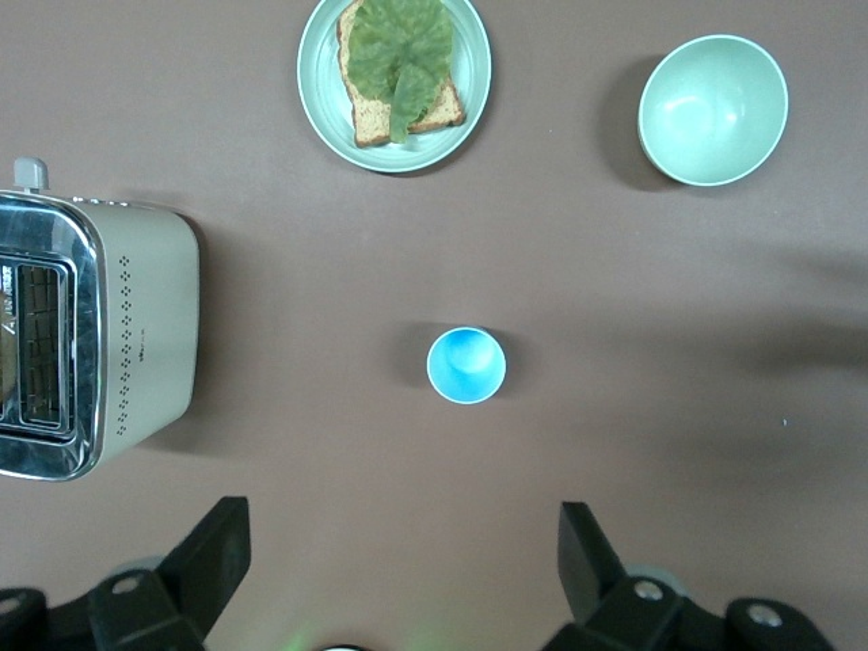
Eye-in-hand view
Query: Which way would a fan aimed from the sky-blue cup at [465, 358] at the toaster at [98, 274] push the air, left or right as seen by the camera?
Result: left
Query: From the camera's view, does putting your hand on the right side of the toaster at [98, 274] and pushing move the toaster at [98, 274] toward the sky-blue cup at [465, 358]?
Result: no
